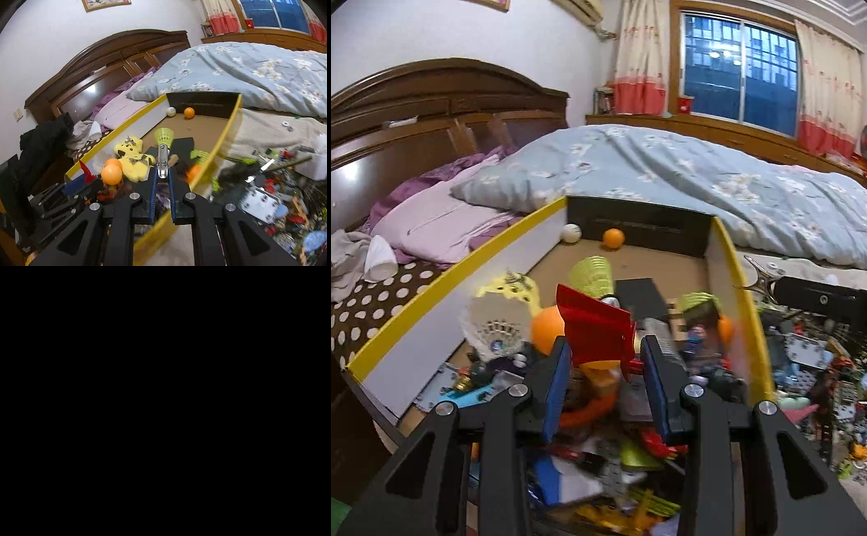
In the real scene, the white ball at (171, 111) and the shiny metal clip at (162, 162) are separated by 423 mm, point to point.
Measured from the camera, the point at (79, 67) is 806 mm away.
The yellow-rimmed box at (224, 132) is at a depth of 224 mm.
The camera sees the white ball at (171, 111) at a depth of 532 mm.
Out of the green shuttlecock at (164, 136) and the shiny metal clip at (162, 162), closest to the camera is the shiny metal clip.
The direct distance between the yellow-rimmed box at (224, 132) and the green shuttlecock at (164, 136) works out to 185 mm.
